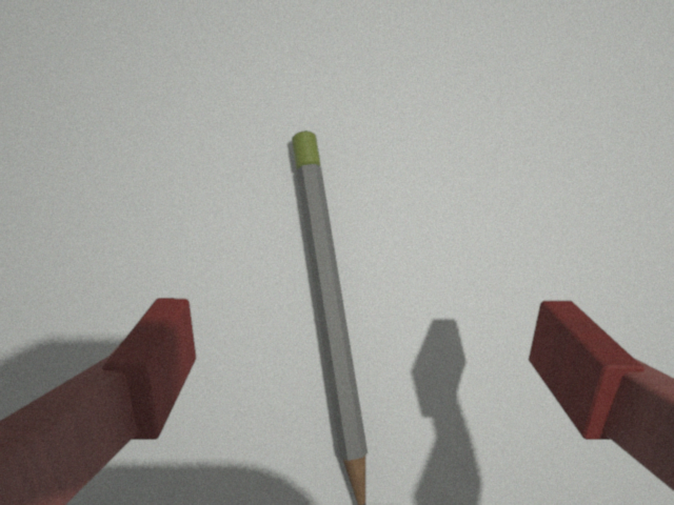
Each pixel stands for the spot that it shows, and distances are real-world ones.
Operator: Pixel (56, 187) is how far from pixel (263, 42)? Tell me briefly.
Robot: Around 10.2 centimeters, point to point.
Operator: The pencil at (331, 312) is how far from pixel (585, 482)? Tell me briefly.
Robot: Around 11.1 centimeters, point to point.
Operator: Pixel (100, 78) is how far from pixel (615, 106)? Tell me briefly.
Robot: Around 21.6 centimeters, point to point.
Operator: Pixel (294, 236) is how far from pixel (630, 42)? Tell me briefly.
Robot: Around 17.1 centimeters, point to point.
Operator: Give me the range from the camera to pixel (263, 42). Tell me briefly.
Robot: Estimated at 18.4 centimeters.
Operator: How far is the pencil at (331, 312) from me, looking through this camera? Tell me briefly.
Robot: Roughly 15.6 centimeters.
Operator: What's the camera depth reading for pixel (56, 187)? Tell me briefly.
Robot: About 16.9 centimeters from the camera.
